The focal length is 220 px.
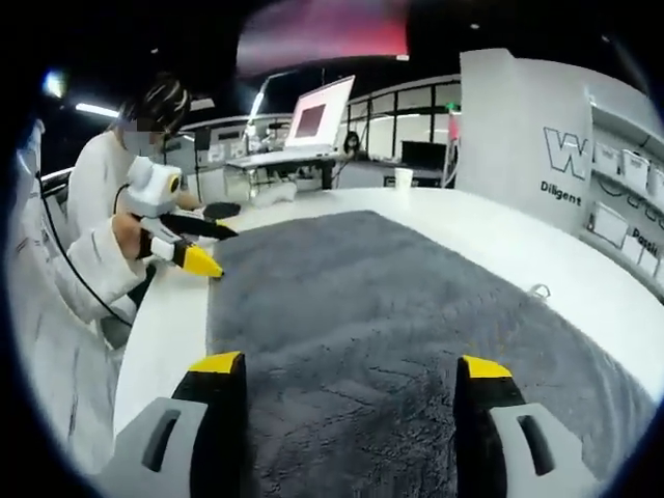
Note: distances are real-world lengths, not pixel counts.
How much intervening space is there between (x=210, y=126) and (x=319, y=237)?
6.507m

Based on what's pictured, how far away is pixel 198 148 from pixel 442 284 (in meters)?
3.609

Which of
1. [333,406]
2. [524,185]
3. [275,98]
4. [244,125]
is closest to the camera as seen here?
[333,406]

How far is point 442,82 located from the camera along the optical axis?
2.541 metres

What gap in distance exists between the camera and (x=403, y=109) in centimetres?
359.0

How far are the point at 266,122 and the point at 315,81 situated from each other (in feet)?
6.736

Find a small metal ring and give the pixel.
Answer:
[540, 293]

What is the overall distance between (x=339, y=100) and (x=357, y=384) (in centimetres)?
64.8

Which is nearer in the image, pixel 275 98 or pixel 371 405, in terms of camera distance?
pixel 371 405

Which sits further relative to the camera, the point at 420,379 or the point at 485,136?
the point at 485,136

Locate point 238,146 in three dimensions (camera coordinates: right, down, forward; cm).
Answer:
(-302.0, -318.5, 516.6)

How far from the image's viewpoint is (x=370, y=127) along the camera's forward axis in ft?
15.137

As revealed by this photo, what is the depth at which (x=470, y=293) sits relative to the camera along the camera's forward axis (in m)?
0.214

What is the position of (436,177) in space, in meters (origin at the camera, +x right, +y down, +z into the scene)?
(1.181, -1.026, 2.501)

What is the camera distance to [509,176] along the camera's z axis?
187.7 cm

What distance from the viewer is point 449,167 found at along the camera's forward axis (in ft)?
7.735

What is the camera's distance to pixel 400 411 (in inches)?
4.18

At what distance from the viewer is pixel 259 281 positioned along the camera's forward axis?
226 millimetres

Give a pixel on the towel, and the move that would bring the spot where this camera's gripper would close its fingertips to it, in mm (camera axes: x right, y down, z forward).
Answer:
(394,311), offset (35, -7, 63)
